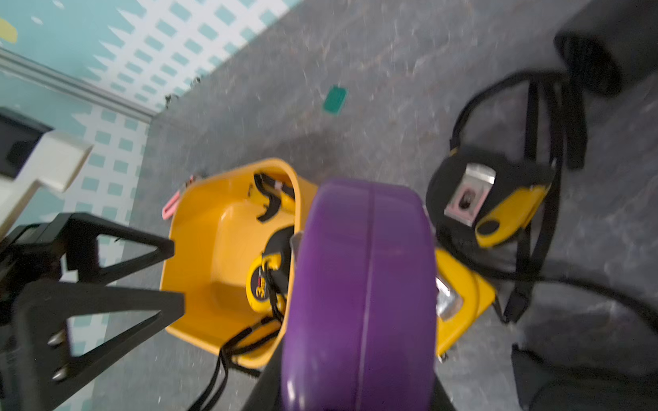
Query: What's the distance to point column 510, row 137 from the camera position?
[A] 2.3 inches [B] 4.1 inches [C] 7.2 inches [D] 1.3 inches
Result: [C]
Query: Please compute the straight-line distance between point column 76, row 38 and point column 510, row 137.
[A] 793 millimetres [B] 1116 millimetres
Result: [A]
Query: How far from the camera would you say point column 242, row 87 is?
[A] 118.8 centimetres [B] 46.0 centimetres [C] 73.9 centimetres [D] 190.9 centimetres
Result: [B]
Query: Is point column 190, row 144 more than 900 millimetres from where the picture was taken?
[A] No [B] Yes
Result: [A]
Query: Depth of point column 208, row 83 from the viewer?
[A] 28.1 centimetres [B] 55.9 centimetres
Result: [B]
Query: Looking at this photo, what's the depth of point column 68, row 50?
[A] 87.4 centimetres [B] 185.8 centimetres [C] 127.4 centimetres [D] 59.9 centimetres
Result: [D]
